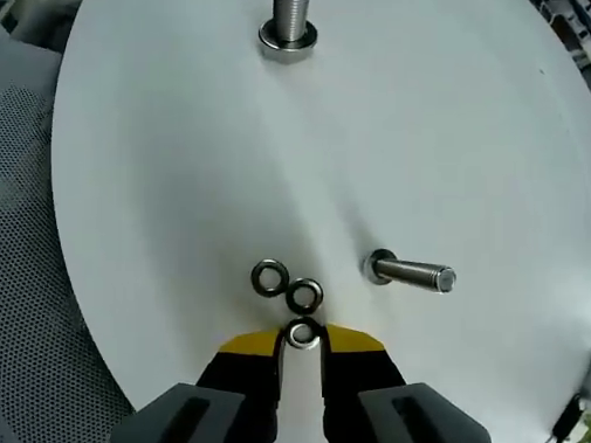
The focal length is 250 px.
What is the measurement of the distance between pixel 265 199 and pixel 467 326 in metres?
0.161

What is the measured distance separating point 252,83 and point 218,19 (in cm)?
7.9

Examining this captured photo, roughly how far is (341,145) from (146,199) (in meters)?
0.115

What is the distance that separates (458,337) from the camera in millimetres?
130

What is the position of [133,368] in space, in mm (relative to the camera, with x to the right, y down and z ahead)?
(-103, 95, 112)

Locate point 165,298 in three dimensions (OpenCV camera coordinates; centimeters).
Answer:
(-7.2, 4.3, 11.9)

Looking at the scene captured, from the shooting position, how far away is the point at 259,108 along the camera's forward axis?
13.2cm

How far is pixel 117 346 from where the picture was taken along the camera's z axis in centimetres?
11.2

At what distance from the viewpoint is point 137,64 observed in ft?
0.422

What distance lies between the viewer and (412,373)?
126 millimetres

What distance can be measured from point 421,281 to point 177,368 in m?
0.138

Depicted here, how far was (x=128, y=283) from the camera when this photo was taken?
0.385 ft

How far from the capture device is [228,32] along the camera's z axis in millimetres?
136

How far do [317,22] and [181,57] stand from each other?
4.06 inches

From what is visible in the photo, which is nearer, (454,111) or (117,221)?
(117,221)

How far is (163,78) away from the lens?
0.423 ft

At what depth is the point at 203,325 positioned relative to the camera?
11.9 cm

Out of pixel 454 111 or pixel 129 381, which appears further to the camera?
pixel 454 111

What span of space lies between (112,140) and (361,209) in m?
0.162

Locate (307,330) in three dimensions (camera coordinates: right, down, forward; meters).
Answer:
(0.006, 0.058, 0.123)
